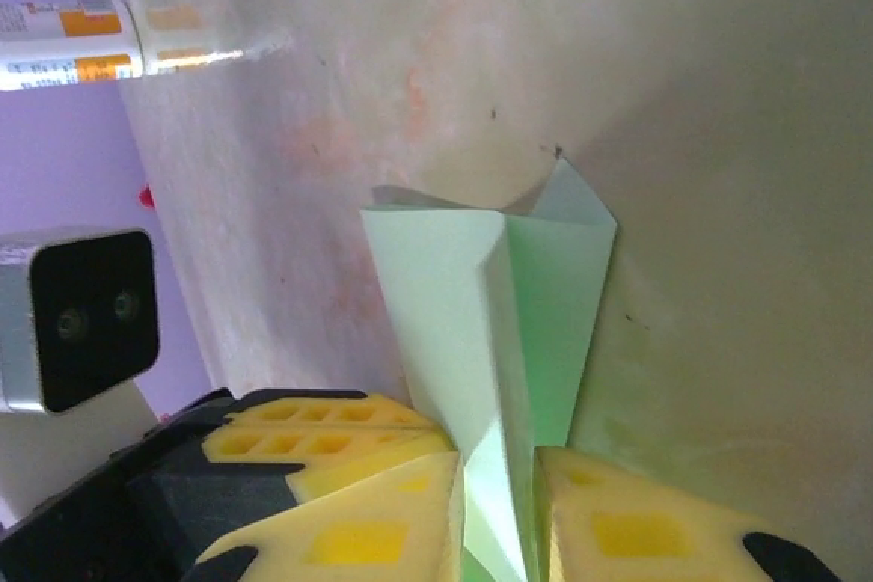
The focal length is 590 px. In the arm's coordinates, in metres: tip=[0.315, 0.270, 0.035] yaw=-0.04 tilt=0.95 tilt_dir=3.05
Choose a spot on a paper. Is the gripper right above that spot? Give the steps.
Paper: at (490, 321)
Spot straight below the gripper: (596, 420)
Gap right in the picture ≈ -0.023 m
Gap up in the picture ≈ 0.012 m
Picture right, in the arm's axes = (cos(yaw), sin(yaw)) = (cos(-0.04), sin(-0.04)) = (0.999, -0.040)
Picture up, in the arm's axes = (-sin(yaw), cos(yaw)) = (0.040, 0.999)
Move = gap right × picture right + gap up × picture up = -0.023 × (0.999, -0.040) + 0.012 × (0.040, 0.999) = (-0.022, 0.013) m
Goal = tip + move = (0.315, 0.270) + (-0.022, 0.013) = (0.293, 0.283) m
Distance to move = √((-0.022)² + 0.013²) = 0.026 m
Lined up (within 0.02 m)? 0.026 ≥ 0.02, so no
